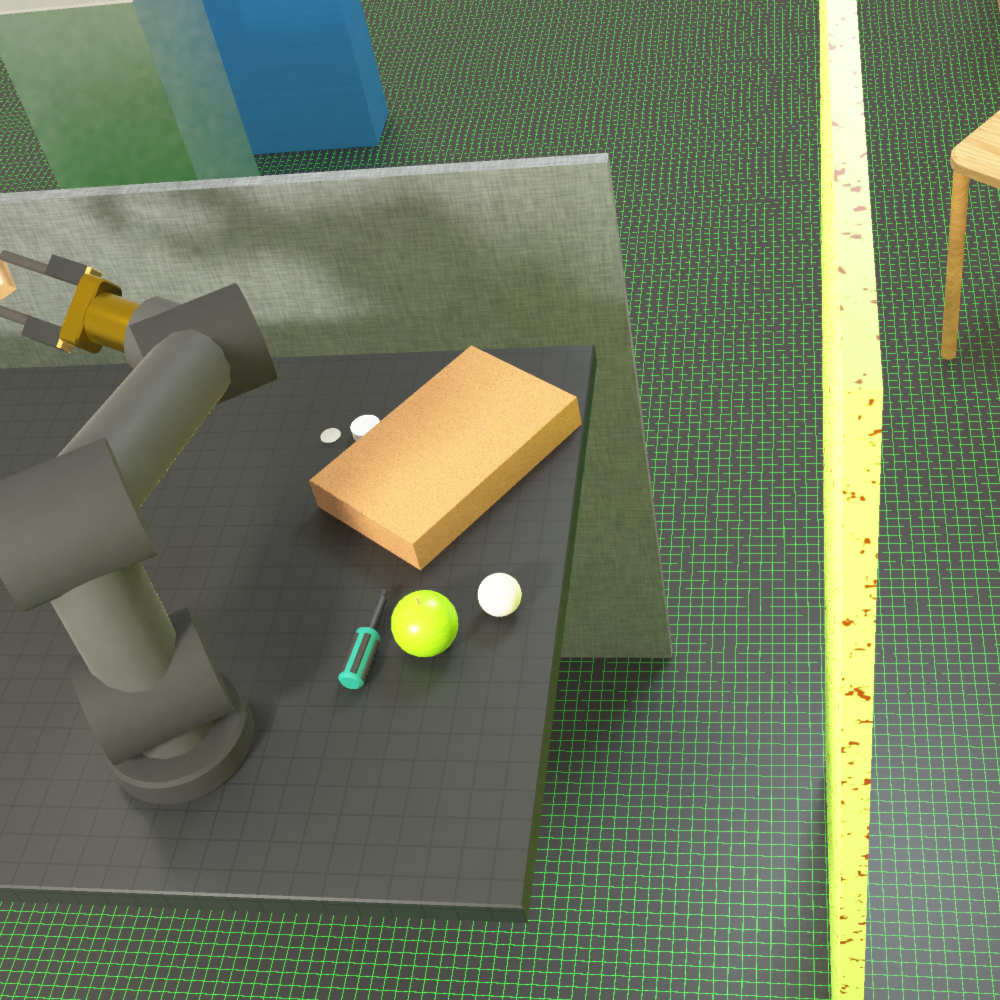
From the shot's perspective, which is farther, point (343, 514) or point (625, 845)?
point (625, 845)

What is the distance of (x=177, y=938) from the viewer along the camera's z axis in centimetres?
228.2

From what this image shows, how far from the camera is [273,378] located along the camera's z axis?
1.516 meters

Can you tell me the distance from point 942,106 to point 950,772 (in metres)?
1.830

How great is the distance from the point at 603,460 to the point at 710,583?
1.705 feet

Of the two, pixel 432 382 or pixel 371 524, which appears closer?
pixel 371 524

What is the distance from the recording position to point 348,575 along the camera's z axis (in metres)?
1.535

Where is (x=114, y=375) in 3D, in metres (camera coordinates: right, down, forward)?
(-0.477, -0.154, 1.829)

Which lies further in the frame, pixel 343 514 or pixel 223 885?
pixel 343 514

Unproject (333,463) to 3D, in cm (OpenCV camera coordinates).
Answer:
(-18.0, -3.9, 159.3)

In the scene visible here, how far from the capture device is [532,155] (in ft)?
11.806

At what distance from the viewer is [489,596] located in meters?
1.436

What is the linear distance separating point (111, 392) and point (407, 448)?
44.1cm

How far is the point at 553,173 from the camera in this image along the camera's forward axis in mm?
1809

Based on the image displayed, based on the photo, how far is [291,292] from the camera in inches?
78.92

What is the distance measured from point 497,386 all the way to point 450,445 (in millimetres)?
99

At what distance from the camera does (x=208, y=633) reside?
4.958 ft
